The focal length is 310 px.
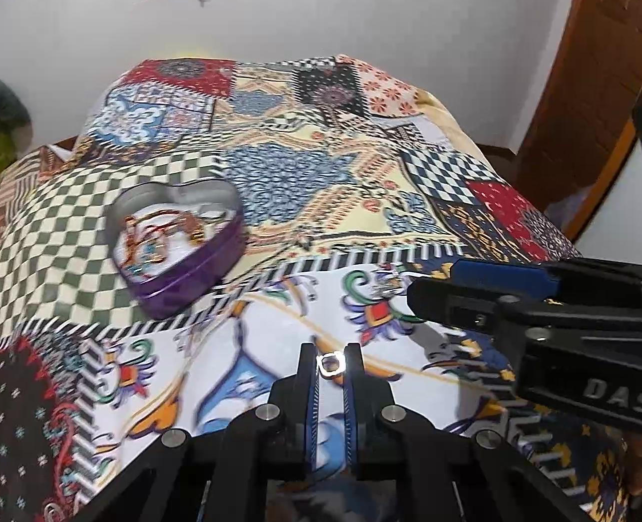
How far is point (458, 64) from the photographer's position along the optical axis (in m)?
1.333

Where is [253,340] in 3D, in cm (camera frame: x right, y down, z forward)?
(-3.0, 3.5, 13.1)

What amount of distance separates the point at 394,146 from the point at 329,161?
0.068m

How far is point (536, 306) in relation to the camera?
0.081m

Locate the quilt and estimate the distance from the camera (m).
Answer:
[282, 190], 0.258 m

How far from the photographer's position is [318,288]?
15.5 centimetres

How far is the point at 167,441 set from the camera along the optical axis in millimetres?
62

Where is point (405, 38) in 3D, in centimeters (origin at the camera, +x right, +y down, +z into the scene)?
(39.9, -110.8, 118.8)

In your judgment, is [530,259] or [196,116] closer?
[530,259]

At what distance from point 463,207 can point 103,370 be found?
317 millimetres

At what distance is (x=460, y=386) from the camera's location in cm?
11.5

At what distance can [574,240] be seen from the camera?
0.960 metres

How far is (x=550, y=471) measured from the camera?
7.0cm

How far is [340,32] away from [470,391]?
1.500 metres

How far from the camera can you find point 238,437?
66 mm

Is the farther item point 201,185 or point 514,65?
point 514,65

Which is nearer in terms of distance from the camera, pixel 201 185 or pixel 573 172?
pixel 201 185

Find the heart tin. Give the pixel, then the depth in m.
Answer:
(178, 249), 0.175 m

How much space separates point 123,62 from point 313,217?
1416 millimetres
